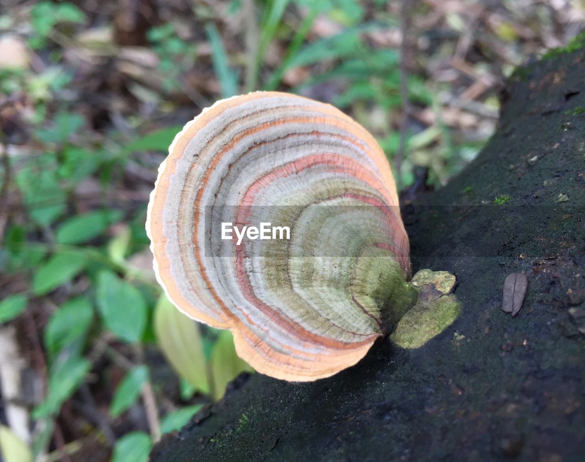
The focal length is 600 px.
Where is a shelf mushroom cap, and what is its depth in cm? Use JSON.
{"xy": [294, 192], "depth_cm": 14.9}
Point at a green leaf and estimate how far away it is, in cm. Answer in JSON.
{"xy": [181, 343], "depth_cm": 25.4}
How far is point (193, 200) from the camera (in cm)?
14.2
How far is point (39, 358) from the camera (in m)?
0.30
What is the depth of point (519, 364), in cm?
12.0
